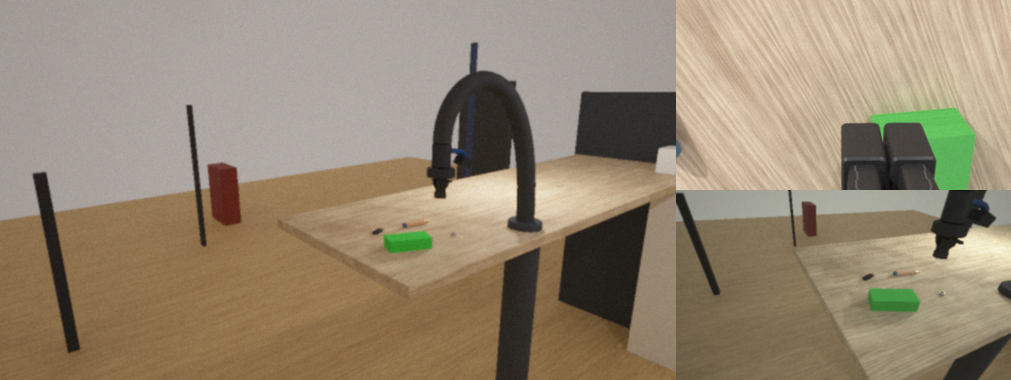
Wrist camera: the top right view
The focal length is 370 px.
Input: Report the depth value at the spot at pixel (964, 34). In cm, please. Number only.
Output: 19.5
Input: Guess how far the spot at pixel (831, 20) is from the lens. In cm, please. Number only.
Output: 18.6
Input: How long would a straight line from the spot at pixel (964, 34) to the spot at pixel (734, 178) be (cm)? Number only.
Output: 15.9
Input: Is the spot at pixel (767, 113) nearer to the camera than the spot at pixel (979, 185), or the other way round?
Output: spot at pixel (767, 113)
